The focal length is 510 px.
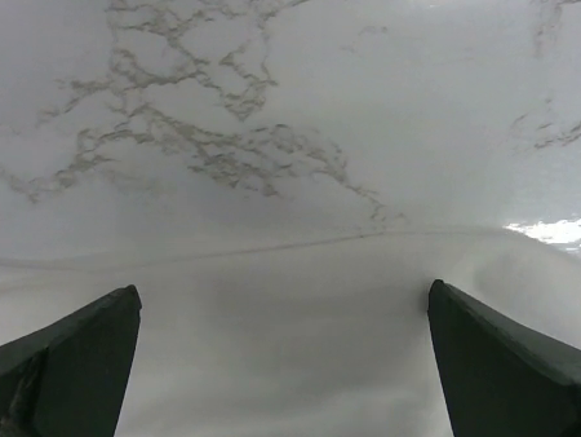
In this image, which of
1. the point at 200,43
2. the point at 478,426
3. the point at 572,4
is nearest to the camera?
the point at 478,426

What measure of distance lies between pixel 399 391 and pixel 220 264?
0.250 feet

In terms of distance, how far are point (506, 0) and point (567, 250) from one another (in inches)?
2.92

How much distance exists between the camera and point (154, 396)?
0.19 metres

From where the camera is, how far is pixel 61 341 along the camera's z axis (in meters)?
0.10

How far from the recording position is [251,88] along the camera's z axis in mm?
158

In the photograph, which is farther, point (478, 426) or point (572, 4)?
point (572, 4)

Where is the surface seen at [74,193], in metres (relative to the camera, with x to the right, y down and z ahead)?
(-0.077, -0.009, 0.179)

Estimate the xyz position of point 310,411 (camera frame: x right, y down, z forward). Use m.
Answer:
(0.007, 0.070, 0.181)

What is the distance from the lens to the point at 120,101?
0.549 feet

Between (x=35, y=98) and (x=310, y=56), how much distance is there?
0.314 ft

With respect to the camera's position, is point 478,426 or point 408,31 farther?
point 408,31

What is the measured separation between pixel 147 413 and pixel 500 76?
0.560 feet

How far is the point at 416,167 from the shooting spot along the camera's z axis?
0.507ft

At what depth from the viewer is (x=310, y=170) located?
0.528 feet

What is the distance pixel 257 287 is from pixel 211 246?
0.02m

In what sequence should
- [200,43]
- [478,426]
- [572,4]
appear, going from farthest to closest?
1. [200,43]
2. [572,4]
3. [478,426]

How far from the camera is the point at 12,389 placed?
8.0cm

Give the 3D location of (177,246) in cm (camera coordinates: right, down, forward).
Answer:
(-3.9, 1.0, 17.5)

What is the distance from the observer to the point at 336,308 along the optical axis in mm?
168

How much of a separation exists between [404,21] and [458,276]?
7.8 centimetres

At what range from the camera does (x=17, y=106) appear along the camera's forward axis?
0.17 m

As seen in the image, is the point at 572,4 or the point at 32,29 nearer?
the point at 572,4
